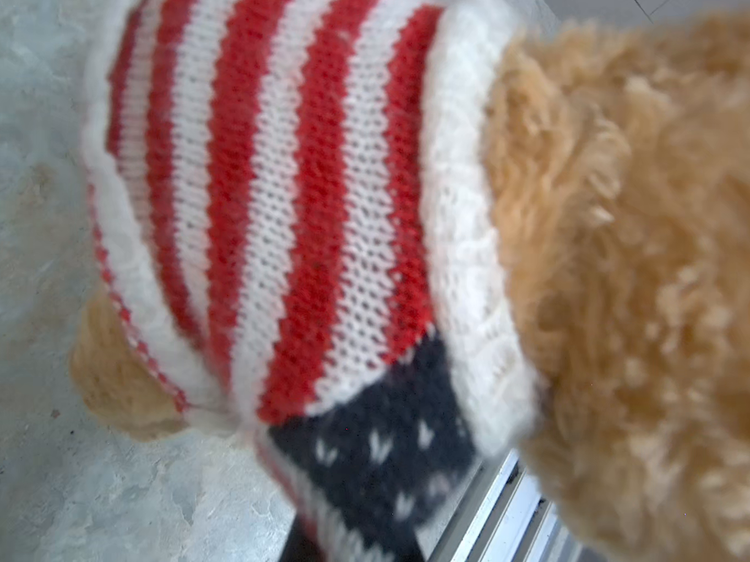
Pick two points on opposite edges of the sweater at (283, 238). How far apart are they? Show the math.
True size ≈ 7.1 cm
Opposite edges: (96, 249), (492, 227)
Size in pixels = sqrt((492 - 96)^2 + (249 - 227)^2) = 397 px
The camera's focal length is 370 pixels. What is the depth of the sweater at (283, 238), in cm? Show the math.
Distance from the camera = focal length * true size / size in pixels = 370 * 7.1 / 397 = 6.6 cm
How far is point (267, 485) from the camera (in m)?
0.21
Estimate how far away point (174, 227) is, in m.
0.07
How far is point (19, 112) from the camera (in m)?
0.22
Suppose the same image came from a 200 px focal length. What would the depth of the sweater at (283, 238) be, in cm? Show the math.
Distance from the camera = focal length * true size / size in pixels = 200 * 7.1 / 397 = 3.6 cm
